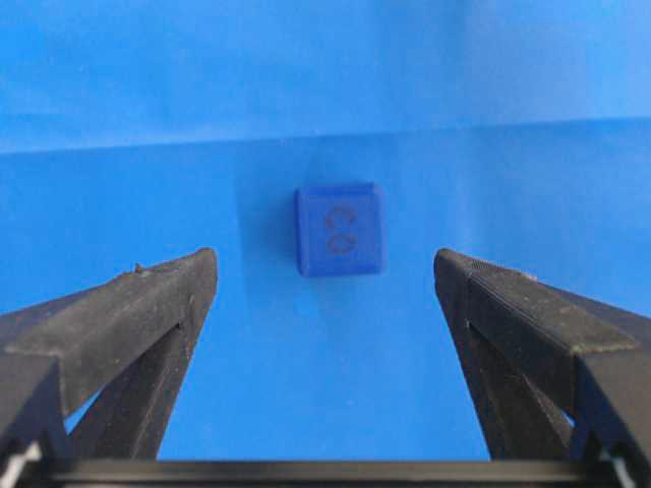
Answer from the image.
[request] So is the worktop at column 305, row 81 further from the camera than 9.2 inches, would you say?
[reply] Yes
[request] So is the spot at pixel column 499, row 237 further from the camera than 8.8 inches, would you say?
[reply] Yes
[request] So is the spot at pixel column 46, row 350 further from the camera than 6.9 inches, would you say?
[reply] No
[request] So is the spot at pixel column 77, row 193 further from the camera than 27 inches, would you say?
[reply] No
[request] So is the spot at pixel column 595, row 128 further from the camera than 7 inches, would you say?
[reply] Yes
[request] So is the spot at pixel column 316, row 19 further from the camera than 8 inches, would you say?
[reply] Yes
